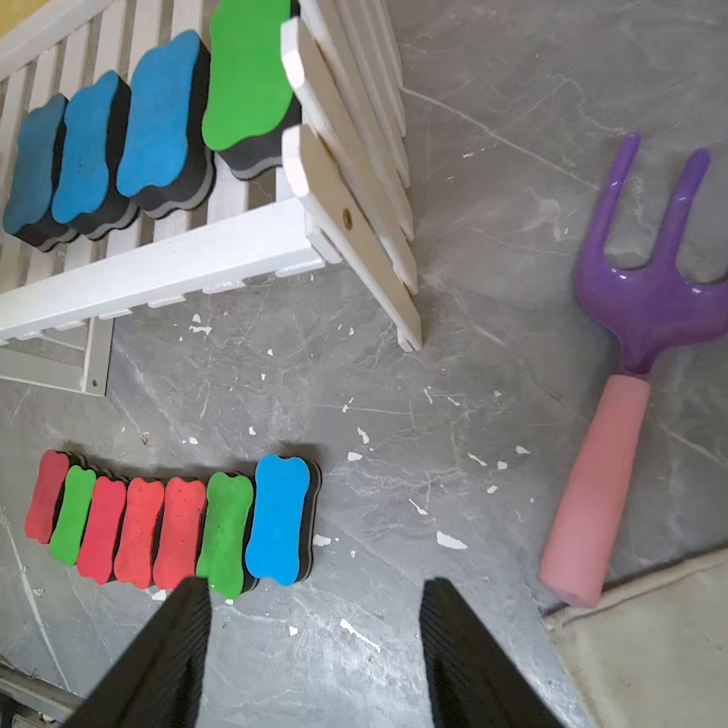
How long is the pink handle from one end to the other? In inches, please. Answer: 4.1 inches
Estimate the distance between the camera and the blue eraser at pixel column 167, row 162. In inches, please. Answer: 6.5 inches
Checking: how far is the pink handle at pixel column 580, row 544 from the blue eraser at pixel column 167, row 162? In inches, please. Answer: 9.4 inches
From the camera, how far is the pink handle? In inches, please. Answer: 7.4 inches
